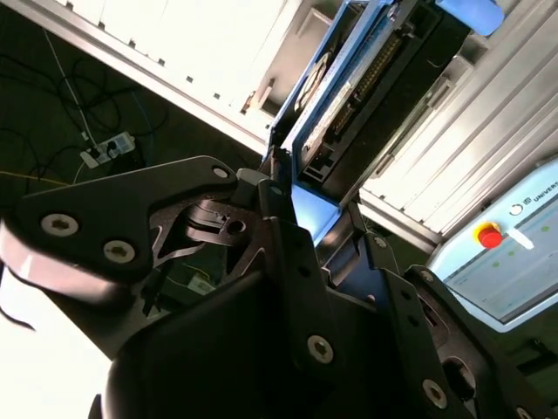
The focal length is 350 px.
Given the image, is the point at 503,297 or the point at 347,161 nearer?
the point at 347,161

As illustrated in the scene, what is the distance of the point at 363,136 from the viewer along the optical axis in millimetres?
132

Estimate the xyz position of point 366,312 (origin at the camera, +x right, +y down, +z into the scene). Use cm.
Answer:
(2.4, 2.8, 9.1)

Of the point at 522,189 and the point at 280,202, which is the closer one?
the point at 280,202

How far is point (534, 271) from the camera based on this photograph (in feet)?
1.76

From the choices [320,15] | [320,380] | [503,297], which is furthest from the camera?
[503,297]

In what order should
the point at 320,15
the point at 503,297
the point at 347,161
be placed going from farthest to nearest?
the point at 503,297
the point at 320,15
the point at 347,161

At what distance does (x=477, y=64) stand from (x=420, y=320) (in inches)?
15.36

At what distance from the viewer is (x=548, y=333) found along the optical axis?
173.9 centimetres

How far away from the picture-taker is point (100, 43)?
1.388 ft

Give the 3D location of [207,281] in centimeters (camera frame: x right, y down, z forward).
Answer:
(-33.6, 35.1, 164.3)

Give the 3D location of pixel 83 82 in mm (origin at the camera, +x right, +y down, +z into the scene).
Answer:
(-707, -455, 1242)

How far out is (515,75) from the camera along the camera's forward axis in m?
0.42

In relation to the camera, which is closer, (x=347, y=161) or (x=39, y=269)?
(x=39, y=269)

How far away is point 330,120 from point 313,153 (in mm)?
15

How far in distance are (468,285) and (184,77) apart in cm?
52.7

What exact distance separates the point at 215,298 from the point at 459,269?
21.64 inches

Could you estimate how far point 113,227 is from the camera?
7.3 cm

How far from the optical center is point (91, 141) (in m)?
1.35

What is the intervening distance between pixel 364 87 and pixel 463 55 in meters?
0.33

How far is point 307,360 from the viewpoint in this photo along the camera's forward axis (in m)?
0.06

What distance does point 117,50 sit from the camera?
427 mm

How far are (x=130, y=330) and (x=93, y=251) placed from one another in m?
0.02
